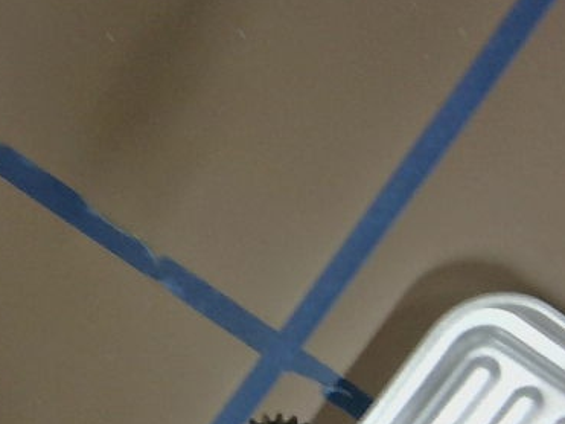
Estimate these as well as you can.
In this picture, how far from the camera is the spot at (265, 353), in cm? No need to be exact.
24cm

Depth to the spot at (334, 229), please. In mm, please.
236mm

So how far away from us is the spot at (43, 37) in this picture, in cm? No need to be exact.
22cm

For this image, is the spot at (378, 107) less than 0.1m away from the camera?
No

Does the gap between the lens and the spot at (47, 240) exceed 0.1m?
Yes

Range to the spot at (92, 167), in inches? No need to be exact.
9in

